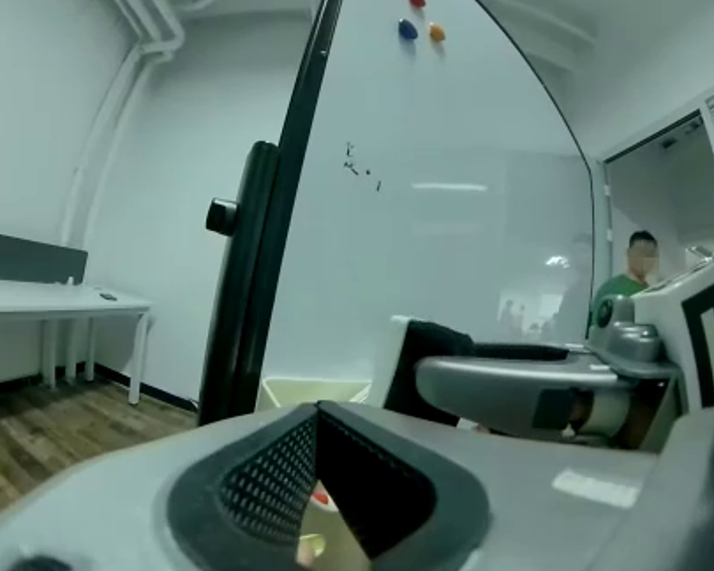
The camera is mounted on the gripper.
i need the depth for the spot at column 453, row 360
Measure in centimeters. Roughly 13.9 cm.
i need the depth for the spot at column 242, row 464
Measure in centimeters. Roughly 5.9 cm.
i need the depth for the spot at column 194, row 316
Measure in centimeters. Roughly 158.0 cm.
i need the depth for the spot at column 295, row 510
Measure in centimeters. Roughly 7.9 cm.
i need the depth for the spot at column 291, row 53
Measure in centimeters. Roughly 161.8 cm.
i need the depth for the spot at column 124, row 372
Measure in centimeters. Roughly 150.0 cm.
